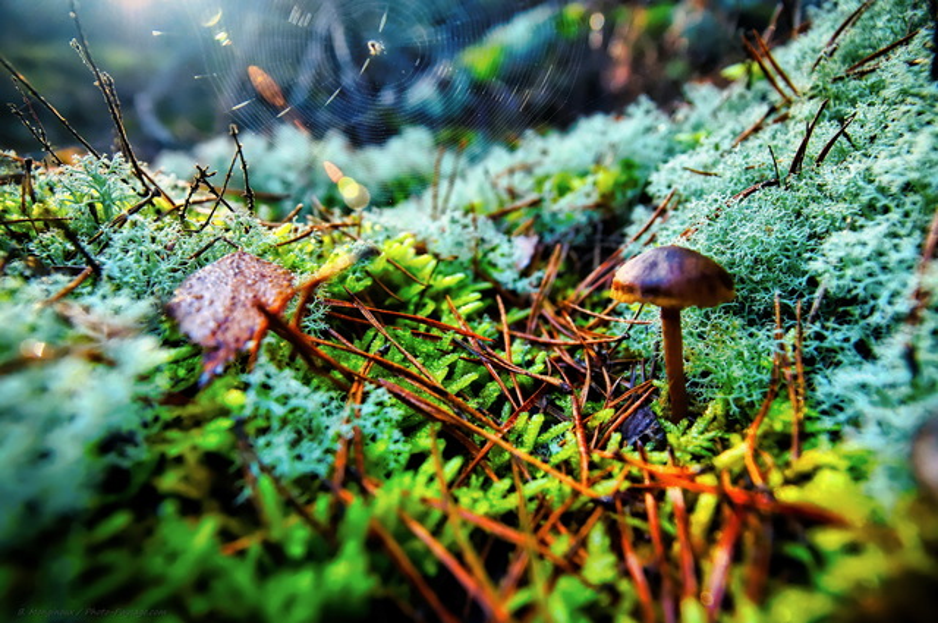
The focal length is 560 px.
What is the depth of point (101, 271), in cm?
11.9
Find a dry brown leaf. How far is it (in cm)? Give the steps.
Pixel: (229, 305)
Edge pixels: (192, 340), (276, 264)
Span in pixels = √((276 - 192)² + (340 - 264)²) = 113 px
True span ≈ 2.3 cm
Distance = focal length × true span / span in pixels = 560 × 2.3 / 113 = 11.4 cm
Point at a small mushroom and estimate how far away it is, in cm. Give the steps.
Pixel: (673, 295)
Edge pixels: (669, 247), (680, 419)
Span in pixels = √((680 - 669)² + (419 - 247)²) = 172 px
True span ≈ 3.3 cm
Distance = focal length × true span / span in pixels = 560 × 3.3 / 172 = 10.7 cm
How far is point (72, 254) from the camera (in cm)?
12.7
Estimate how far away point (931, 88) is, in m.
0.119
